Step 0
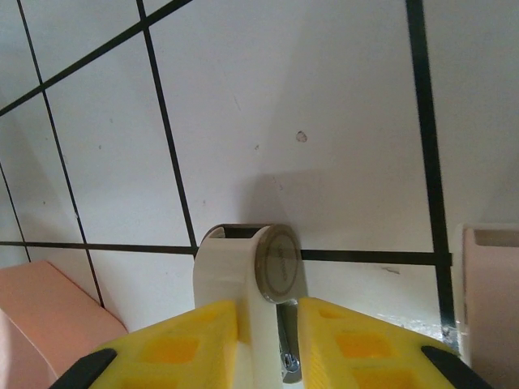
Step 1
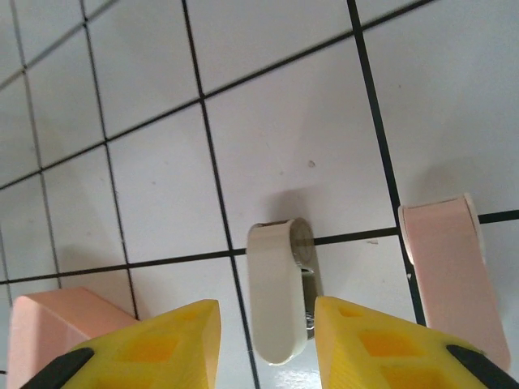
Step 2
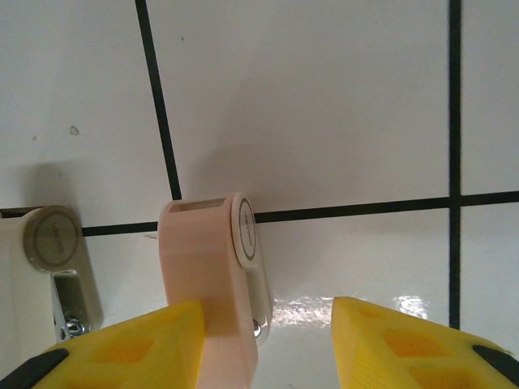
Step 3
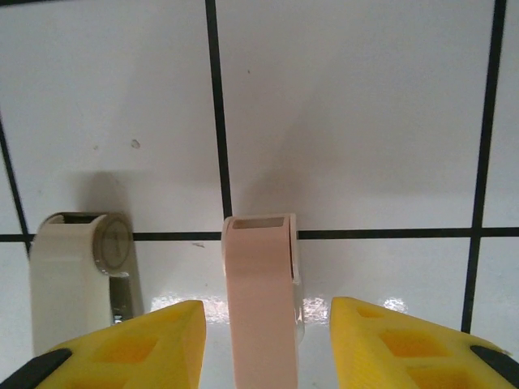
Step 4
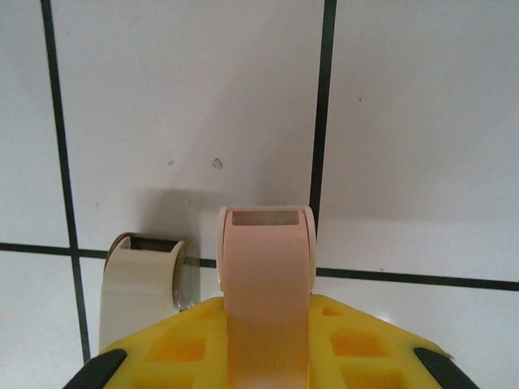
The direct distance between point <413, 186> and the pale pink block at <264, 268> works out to 0.07 meters.
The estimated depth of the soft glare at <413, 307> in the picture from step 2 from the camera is 0.12 meters.
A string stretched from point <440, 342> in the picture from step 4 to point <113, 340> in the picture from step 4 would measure 0.13 meters.
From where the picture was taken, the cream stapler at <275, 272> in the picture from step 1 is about 0.15 meters away.
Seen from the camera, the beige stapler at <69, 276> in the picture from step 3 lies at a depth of 0.12 meters.
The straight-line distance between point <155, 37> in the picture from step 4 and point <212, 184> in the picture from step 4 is 0.06 meters.
